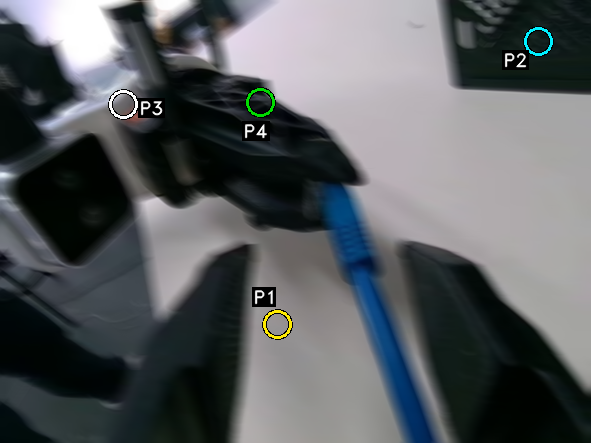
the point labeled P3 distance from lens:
17.8 centimeters
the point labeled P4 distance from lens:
13.3 centimeters
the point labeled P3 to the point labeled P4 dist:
8.5 centimeters
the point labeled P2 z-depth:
22.2 centimeters
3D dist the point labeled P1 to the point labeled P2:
23.3 centimeters
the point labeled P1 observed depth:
20.5 centimeters
